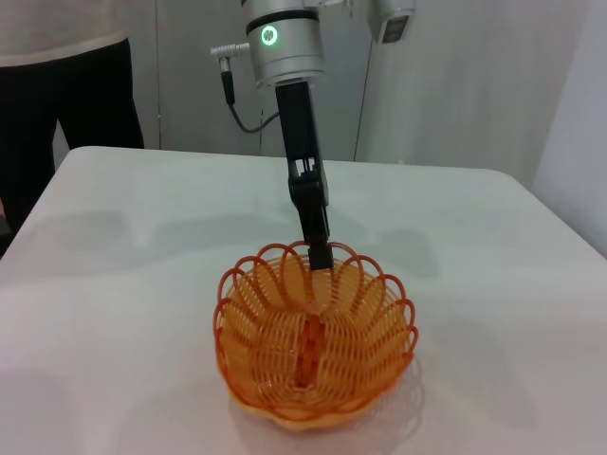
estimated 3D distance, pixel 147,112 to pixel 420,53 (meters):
0.831
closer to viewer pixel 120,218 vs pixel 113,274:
pixel 113,274
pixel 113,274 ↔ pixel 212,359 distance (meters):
0.139
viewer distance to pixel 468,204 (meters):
0.750
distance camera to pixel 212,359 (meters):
0.427
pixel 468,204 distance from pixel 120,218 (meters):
0.430
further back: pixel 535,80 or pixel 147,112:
pixel 147,112
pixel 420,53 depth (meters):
1.322
